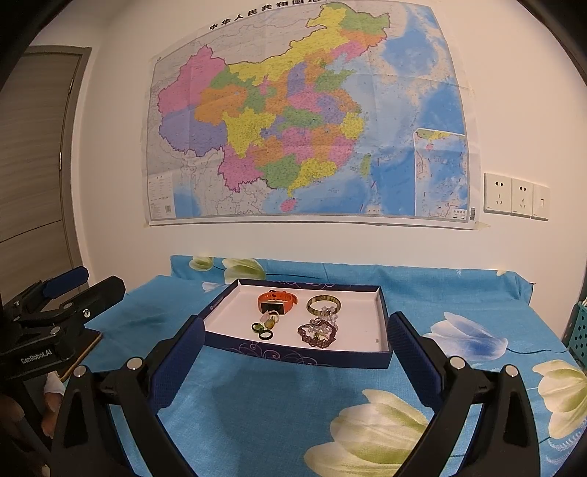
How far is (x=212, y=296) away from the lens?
45.0cm

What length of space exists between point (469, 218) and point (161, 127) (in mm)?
866

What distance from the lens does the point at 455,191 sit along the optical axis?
374 millimetres

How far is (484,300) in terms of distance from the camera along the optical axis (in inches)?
13.77

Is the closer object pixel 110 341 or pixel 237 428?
pixel 237 428

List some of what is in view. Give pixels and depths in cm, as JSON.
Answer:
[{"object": "dark blue tray", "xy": [286, 354], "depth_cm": 27.0}]

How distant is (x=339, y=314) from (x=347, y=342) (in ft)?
0.248

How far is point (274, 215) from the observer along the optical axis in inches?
20.02

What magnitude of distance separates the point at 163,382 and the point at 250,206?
48.8cm

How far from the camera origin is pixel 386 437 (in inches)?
5.92

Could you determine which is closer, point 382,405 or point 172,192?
point 382,405

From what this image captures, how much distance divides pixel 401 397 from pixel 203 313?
1.046 feet

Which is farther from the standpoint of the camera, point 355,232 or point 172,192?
point 172,192

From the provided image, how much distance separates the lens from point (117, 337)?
293mm

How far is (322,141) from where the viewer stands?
426 mm

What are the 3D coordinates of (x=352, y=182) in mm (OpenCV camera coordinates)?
(119, -147, 437)

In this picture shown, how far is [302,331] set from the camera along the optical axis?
333 mm

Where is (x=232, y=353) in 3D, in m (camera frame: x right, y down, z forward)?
(-0.090, 0.143, 0.294)
